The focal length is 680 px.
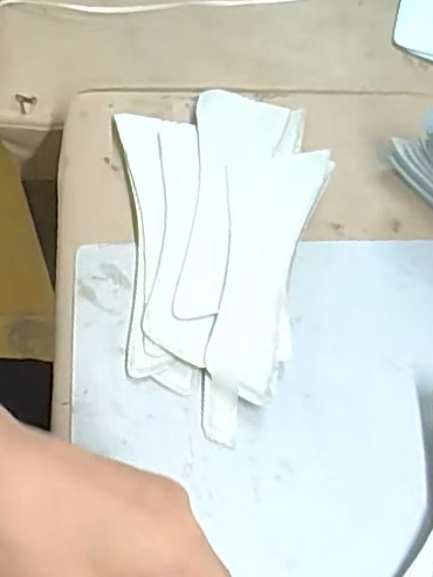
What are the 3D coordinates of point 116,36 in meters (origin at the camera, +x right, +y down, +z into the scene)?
(-0.075, -0.189, 0.500)

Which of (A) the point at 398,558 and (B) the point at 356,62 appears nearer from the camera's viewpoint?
(A) the point at 398,558

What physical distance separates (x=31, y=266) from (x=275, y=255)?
906 mm

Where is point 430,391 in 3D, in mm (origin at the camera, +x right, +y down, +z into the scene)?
(120, 58, 392)

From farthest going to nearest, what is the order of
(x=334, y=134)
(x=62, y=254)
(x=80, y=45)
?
(x=80, y=45) → (x=334, y=134) → (x=62, y=254)

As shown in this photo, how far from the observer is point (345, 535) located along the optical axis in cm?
35.8

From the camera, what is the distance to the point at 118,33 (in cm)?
50.0

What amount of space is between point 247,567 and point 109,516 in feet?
0.473

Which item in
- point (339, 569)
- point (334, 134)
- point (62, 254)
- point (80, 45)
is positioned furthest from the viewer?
point (80, 45)

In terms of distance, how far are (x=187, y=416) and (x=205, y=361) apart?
1.22 inches

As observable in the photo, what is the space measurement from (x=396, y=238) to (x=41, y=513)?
283mm

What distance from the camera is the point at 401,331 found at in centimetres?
40.5

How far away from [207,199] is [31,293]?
2.900 ft

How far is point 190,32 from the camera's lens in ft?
1.650

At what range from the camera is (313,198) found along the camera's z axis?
41.2cm

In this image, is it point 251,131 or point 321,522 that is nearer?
point 321,522

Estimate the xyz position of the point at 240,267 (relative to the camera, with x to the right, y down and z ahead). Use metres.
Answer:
(0.014, -0.012, 0.392)

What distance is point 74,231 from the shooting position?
40.1 cm

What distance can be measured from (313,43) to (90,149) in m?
0.207

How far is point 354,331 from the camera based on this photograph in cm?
40.2

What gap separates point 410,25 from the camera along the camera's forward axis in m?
0.527

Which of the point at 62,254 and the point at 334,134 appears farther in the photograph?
the point at 334,134

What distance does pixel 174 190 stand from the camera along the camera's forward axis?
1.326ft
